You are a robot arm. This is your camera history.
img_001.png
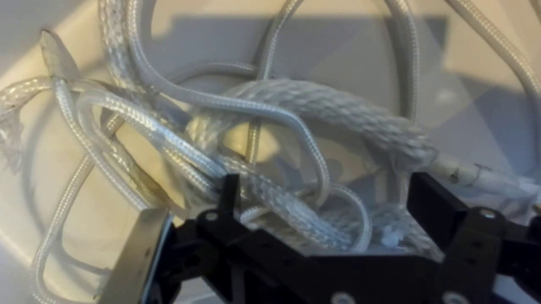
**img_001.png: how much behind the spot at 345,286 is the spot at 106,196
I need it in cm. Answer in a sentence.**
That's about 10.9 centimetres.

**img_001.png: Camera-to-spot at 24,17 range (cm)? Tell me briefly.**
15.6 centimetres.

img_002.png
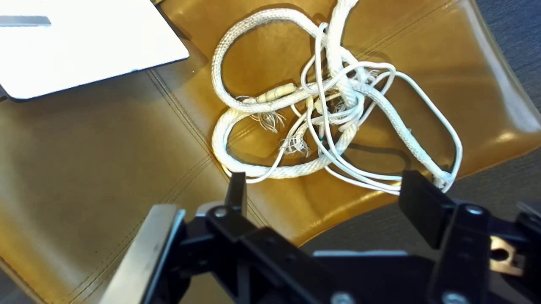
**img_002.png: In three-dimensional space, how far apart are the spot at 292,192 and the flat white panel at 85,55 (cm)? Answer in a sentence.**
They're about 33.9 centimetres apart.

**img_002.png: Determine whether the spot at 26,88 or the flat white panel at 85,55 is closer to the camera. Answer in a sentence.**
The spot at 26,88 is the nearer one.

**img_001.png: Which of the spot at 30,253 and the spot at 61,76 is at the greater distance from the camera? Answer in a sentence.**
The spot at 30,253 is farther.

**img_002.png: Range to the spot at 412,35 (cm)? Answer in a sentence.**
The spot at 412,35 sits about 40.5 centimetres away.

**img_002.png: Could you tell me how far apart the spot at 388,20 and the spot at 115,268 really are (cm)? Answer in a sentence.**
The distance is about 43.4 centimetres.

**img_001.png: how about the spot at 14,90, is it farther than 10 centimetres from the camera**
Yep

